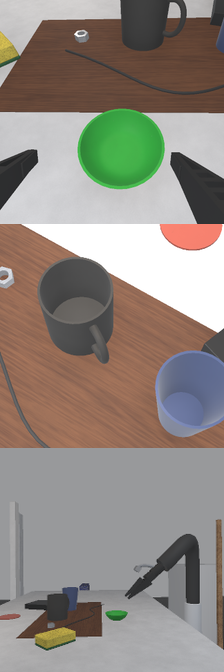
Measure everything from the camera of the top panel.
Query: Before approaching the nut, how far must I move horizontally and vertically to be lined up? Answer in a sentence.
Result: Lining the jaws up with the nut requires a translation of 7.1 cm to the left and 12.5 cm up.
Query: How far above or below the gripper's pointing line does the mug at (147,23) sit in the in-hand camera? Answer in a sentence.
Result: The gripper's vertical error to the mug at (147,23), expressed in its own frame, is 13.9 cm up.
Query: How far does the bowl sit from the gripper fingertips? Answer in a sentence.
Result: The distance from the fingertips to the bowl is 10.5 cm.
